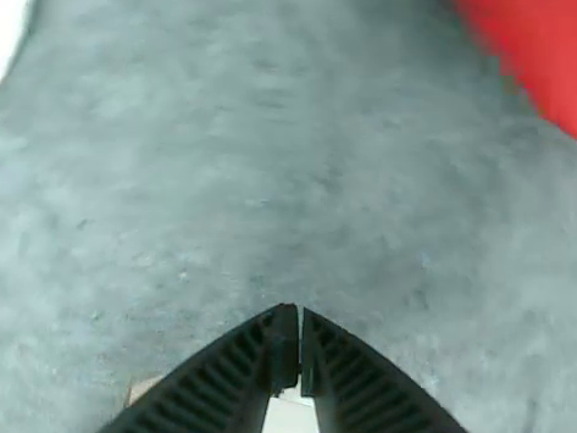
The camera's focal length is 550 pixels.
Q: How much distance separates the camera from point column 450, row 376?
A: about 22.9 cm
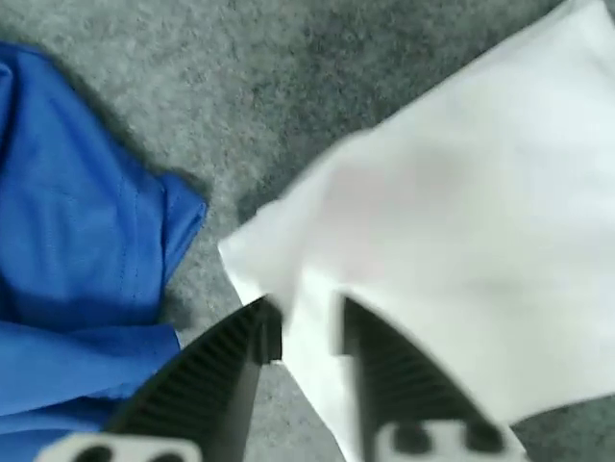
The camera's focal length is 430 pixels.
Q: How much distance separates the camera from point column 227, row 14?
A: about 17.1 cm
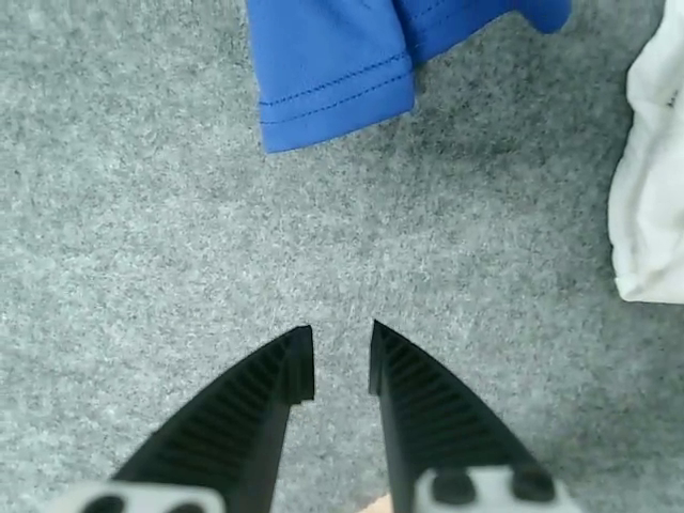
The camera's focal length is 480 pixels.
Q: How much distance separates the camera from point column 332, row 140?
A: about 18.6 cm
